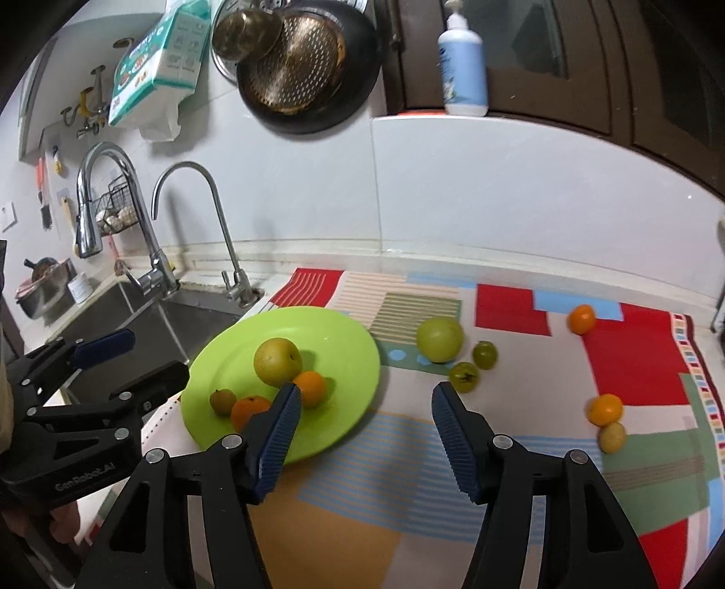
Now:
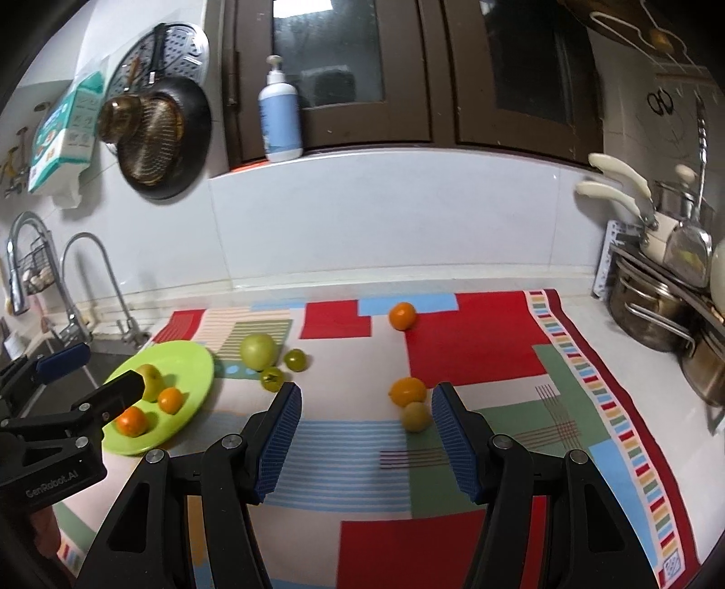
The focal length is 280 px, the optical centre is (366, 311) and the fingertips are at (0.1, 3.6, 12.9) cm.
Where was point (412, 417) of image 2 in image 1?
[615, 438]
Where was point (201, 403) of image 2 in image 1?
[370, 399]
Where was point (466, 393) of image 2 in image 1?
[638, 414]
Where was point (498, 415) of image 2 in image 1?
[661, 441]
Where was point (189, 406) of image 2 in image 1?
[345, 401]
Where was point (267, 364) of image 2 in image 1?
[452, 357]
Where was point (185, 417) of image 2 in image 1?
[346, 418]
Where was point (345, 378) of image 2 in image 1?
[537, 384]
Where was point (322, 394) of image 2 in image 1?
[518, 401]
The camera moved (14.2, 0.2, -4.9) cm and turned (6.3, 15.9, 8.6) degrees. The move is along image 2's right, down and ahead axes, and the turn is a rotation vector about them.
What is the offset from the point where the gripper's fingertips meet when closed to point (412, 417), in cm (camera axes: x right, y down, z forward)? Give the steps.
Match in image 1: (615, 438)
Lens distortion: too large to triangulate
Depth ≈ 24.6 cm
Right of the camera ≈ 4.3 cm
Down from the camera ≈ 9.9 cm
Offset = (right, down, depth) - fingertips = (4.3, 9.9, 24.6) - (0.1, 3.6, 12.9) = (4.2, 6.3, 11.7) cm
Between the fingers? no
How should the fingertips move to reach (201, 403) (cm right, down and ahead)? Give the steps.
Match in image 1: (370, 399)
Lens distortion: too large to triangulate
Depth ≈ 26.9 cm
Right of the camera ≈ -18.9 cm
Down from the camera ≈ 10.5 cm
Offset = (right, down, depth) - fingertips = (-18.9, 10.5, 26.9) - (0.1, 3.6, 12.9) = (-19.0, 6.9, 14.0) cm
Between the fingers? no
